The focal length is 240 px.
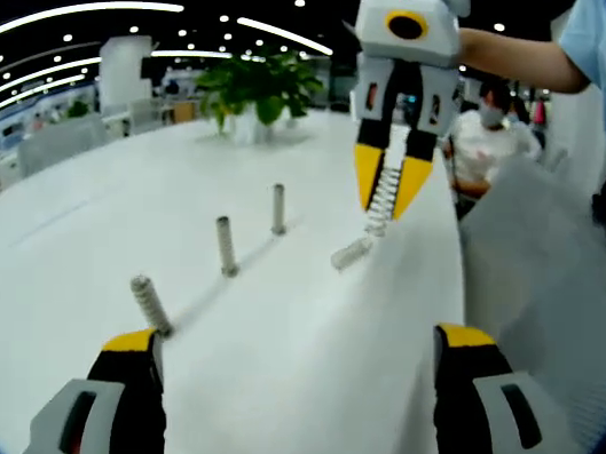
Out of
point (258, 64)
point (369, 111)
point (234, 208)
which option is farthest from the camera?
point (258, 64)

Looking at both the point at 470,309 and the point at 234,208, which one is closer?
the point at 470,309

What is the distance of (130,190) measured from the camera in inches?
14.16

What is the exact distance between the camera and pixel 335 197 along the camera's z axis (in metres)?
0.38

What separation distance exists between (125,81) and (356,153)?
16.422ft

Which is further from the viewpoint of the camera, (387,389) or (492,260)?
(492,260)

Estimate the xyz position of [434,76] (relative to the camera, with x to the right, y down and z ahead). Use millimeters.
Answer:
(102, -113, 138)

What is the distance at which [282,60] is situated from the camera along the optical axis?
0.54 metres

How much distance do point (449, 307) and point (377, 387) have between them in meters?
0.11

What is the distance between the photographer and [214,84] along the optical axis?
58.9 centimetres

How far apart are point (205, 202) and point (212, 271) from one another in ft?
0.49

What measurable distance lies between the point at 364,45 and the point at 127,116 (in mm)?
3119

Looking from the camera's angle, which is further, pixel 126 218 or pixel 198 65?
pixel 198 65

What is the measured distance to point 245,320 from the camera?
176mm

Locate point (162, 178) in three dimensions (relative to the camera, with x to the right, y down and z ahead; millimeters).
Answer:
(-272, -91, 407)

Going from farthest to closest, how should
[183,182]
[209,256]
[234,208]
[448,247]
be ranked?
[183,182] → [234,208] → [448,247] → [209,256]

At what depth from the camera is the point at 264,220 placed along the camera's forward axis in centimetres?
30.5

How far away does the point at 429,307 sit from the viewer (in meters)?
0.20

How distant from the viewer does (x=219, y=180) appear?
0.41 metres

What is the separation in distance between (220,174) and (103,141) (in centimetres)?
75.6

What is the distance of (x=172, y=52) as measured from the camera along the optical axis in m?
3.68

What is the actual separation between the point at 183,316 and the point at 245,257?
0.09 meters

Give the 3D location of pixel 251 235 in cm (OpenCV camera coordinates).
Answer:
(-5.9, 0.9, 27.6)
